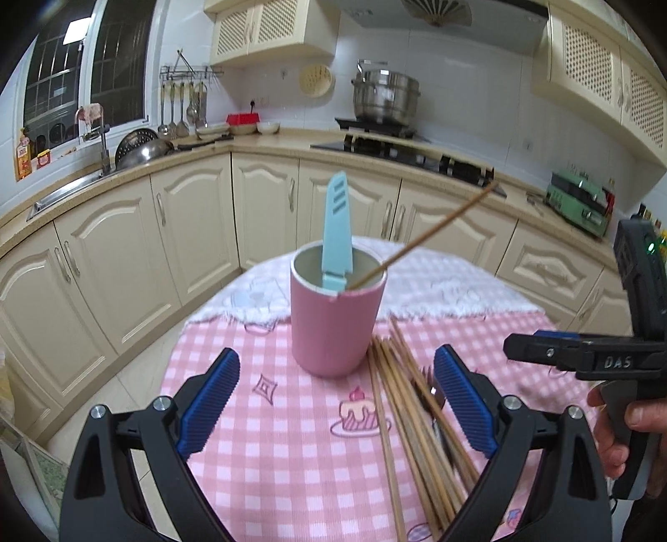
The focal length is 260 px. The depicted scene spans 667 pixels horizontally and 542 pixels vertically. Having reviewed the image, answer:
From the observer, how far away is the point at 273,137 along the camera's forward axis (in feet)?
4.07

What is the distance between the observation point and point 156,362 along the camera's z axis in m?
0.93

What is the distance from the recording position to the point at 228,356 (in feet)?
0.34

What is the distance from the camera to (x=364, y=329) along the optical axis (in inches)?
8.51

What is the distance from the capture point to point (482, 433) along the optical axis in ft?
0.20

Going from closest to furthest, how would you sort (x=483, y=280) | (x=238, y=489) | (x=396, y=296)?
(x=238, y=489) → (x=396, y=296) → (x=483, y=280)

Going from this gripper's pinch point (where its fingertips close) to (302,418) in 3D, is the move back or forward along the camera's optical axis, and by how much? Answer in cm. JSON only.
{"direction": "forward", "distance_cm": 7.6}

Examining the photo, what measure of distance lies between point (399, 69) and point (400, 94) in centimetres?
41.1

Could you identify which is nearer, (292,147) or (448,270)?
(448,270)

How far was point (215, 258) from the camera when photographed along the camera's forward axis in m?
1.24

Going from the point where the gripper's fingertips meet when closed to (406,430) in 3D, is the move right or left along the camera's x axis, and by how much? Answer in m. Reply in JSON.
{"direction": "right", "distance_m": 0.064}

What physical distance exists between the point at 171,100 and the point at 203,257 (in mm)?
1036

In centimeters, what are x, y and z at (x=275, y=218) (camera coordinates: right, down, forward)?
(-27.6, -27.8, 113.0)

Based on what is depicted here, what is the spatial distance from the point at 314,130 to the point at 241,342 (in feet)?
4.89

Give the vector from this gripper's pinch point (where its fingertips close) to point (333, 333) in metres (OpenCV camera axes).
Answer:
(-0.002, 0.009, 0.074)

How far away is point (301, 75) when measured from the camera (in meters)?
1.20

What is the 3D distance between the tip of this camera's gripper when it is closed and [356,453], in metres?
0.13

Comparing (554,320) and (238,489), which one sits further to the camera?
(554,320)

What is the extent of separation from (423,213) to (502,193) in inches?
11.74

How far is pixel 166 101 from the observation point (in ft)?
3.27

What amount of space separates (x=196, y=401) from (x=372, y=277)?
0.18m

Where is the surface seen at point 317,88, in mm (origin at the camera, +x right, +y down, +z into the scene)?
(-113, -1130, 1214)

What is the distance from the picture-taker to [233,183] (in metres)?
1.14

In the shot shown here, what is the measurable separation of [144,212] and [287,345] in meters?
0.91

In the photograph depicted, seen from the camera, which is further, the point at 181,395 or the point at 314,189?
the point at 314,189

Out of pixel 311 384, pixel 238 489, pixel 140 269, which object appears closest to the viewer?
pixel 238 489

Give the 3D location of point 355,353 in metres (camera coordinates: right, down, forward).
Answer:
(0.018, 0.069, 0.233)
